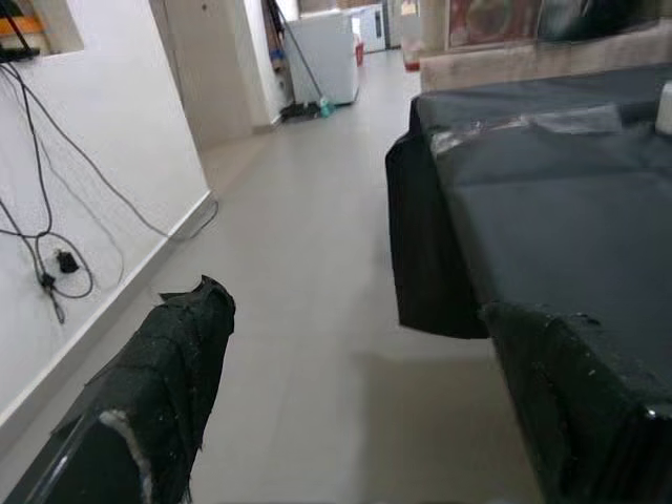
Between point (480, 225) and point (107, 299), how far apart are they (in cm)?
140.0

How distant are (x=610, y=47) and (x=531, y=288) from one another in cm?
90.7

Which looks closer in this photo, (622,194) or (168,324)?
(168,324)

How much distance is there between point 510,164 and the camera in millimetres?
354

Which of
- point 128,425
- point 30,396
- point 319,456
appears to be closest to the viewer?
point 128,425

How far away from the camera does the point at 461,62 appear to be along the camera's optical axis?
914 millimetres

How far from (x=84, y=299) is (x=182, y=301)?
4.649 feet

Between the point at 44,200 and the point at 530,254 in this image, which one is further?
the point at 44,200

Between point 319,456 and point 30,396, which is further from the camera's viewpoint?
point 30,396

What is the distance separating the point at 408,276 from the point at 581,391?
29.07 inches

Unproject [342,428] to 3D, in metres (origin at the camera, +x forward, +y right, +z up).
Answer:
(0.937, 0.012, -0.389)

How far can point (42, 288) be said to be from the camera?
115.2 cm

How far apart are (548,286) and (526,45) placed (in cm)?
86.7

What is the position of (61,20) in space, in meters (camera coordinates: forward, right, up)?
(1.303, -0.836, 0.700)

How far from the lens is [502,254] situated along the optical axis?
0.25 m

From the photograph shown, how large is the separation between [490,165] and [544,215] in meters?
0.10

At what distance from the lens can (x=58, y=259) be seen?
3.938 feet

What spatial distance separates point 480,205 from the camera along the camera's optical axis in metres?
0.30

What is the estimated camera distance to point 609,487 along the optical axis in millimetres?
65

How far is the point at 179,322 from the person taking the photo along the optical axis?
7.8cm

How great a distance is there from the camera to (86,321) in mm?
1293

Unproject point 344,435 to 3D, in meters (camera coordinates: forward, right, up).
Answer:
(0.923, 0.016, -0.398)

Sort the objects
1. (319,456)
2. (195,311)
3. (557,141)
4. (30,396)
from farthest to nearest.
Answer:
(30,396) > (319,456) > (557,141) > (195,311)
